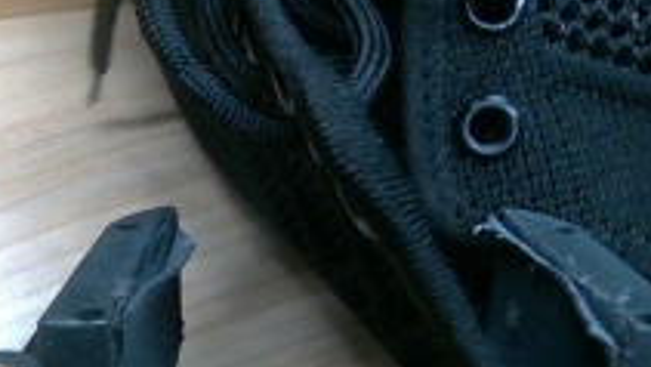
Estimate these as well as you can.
Operator: Under 50 centimetres from the camera, pixel (x=146, y=131)?
Robot: yes
Operator: what is distance between pixel (x=81, y=53) and pixel (x=569, y=177)
Use centimetres. Round it. Just the number.
Robot: 16
Operator: Which is closest to the camera between pixel (x=205, y=288) and pixel (x=177, y=121)?
Robot: pixel (x=205, y=288)
